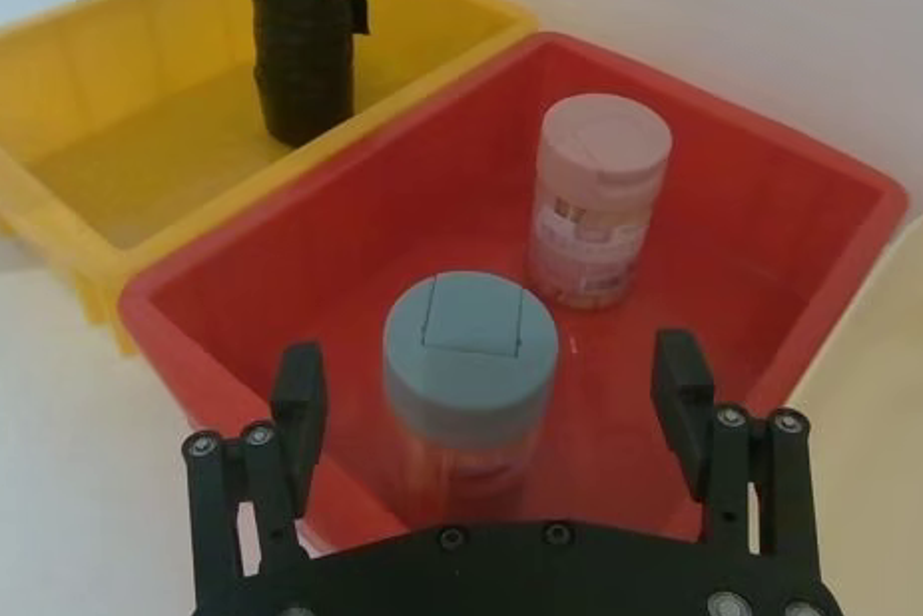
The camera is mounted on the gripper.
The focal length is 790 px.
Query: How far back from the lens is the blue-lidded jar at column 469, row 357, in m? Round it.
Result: I'd say 0.21 m.
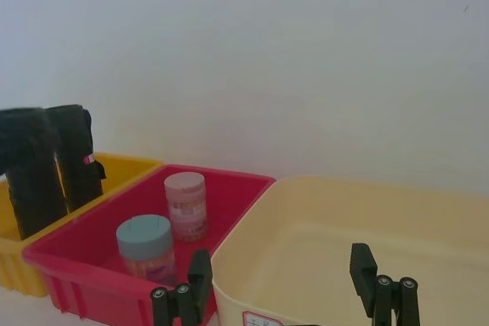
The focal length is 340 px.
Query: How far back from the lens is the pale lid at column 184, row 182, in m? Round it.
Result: I'd say 0.41 m.
